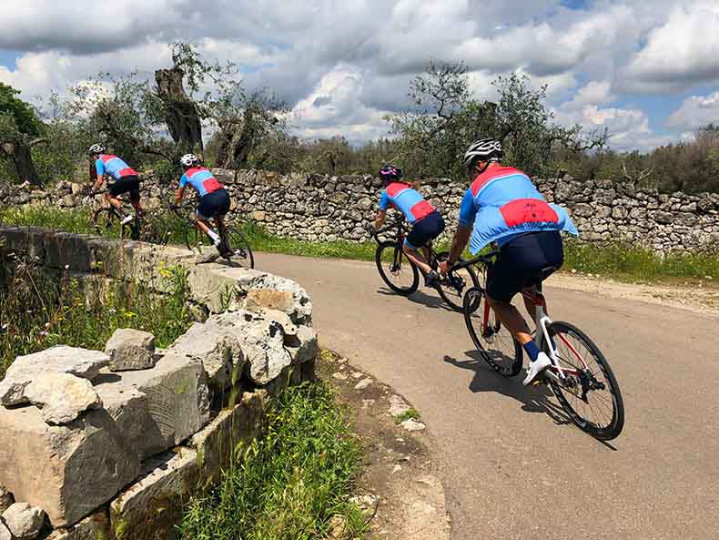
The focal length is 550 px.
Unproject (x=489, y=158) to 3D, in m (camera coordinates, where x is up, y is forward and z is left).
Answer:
(0.92, 4.53, -1.08)

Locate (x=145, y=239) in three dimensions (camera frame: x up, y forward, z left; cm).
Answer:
(49, 873, 342)

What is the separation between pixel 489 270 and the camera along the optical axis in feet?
15.0

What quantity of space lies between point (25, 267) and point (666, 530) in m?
5.44

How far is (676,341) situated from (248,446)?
217 inches

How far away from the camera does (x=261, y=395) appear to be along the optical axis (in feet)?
12.3

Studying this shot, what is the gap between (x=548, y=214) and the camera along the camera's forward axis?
4.07m

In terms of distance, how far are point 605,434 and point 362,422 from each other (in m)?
1.88

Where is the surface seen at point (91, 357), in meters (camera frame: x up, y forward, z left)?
(-0.45, 2.83, 1.39)

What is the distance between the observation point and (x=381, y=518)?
3346mm

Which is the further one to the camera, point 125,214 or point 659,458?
point 125,214

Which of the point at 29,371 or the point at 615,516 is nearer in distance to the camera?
the point at 29,371

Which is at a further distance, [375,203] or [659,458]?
[375,203]

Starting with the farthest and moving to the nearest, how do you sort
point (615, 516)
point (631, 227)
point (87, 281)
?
1. point (631, 227)
2. point (87, 281)
3. point (615, 516)

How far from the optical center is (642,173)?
26.6 metres

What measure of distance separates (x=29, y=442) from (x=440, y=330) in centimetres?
529

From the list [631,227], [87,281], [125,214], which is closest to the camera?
[87,281]

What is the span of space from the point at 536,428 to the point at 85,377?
10.9 ft

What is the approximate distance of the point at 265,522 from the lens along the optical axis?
3.04 metres

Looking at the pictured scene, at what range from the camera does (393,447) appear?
4.16m

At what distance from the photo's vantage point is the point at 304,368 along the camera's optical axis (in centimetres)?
452

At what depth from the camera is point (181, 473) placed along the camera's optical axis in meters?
2.84

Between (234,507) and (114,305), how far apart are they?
3.09m
